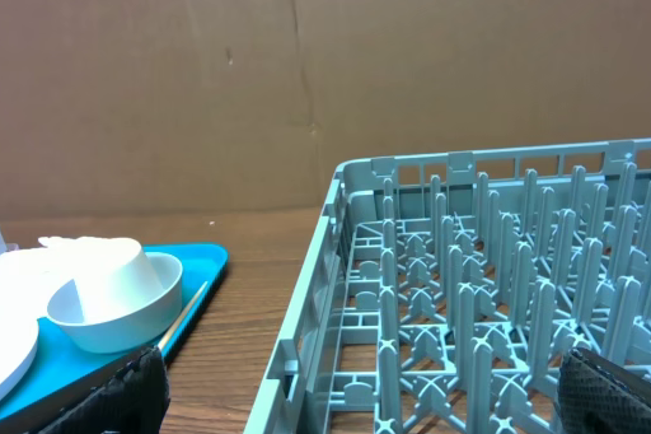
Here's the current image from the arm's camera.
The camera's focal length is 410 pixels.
Q: How big is the sideways gap from the hand to the dish rack located at (457, 265), and which way?
[A] right: 0.07 metres
[B] left: 0.07 metres
A: [A]
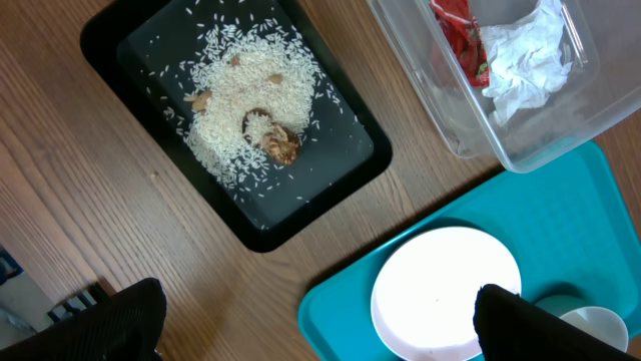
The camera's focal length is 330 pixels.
Q: How big is the sideways gap from the hand to the teal tray located at (553, 212), and which way?
[A] left: 0.29 metres
[B] right: 0.29 metres
A: [B]
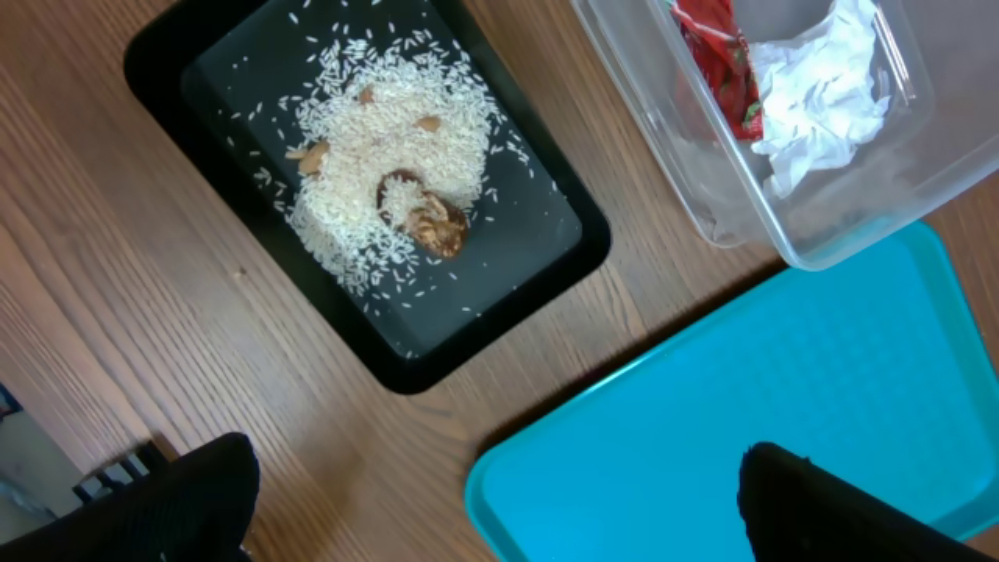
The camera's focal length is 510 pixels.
Q: How big is the sideways gap from the hand to the teal tray located at (834, 367), and which way?
[A] left: 0.27 metres
[B] right: 0.27 metres
A: [B]
